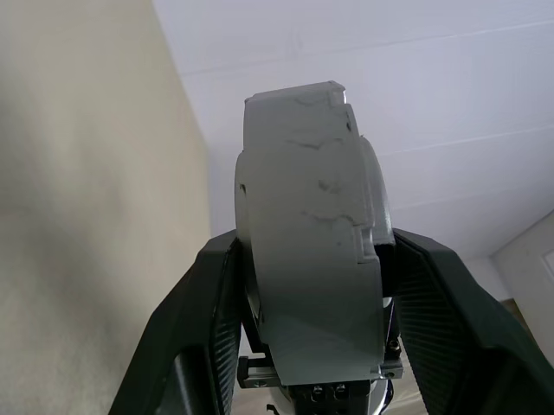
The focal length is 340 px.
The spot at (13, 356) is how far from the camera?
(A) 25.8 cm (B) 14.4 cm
B
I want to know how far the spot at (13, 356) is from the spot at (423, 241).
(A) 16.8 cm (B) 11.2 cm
A
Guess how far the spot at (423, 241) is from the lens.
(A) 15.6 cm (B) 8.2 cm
B
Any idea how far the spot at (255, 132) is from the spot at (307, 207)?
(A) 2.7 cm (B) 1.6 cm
A
